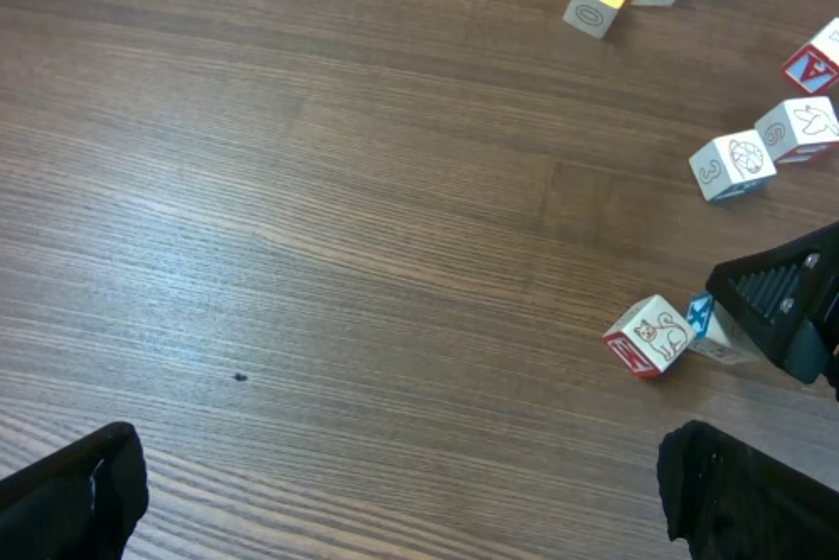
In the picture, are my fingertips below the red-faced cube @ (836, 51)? Yes.
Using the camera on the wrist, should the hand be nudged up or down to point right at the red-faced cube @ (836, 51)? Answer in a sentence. That's a move up.
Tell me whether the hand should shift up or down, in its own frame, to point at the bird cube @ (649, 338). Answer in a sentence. It's down in the gripper's frame.
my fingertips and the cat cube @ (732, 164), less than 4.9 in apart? No
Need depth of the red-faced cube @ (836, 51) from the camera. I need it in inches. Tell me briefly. Approximately 13.4 in.
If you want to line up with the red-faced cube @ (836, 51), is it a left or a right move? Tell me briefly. The red-faced cube @ (836, 51)? right.
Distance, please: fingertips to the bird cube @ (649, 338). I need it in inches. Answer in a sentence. That's about 8.9 in.
